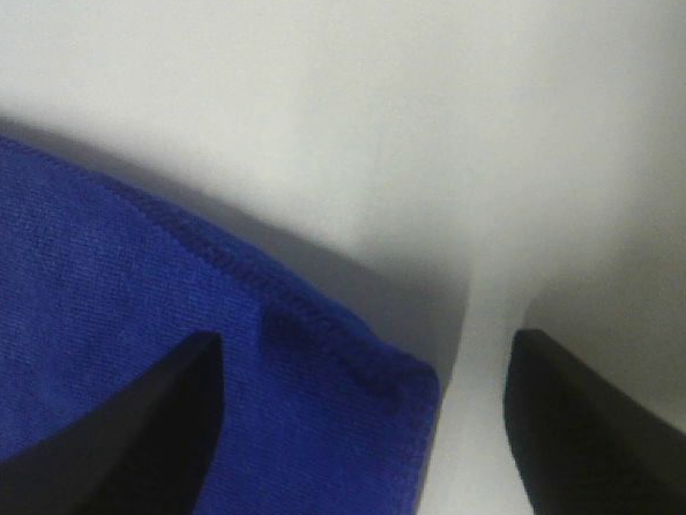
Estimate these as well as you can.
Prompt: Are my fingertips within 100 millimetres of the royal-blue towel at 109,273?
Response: Yes

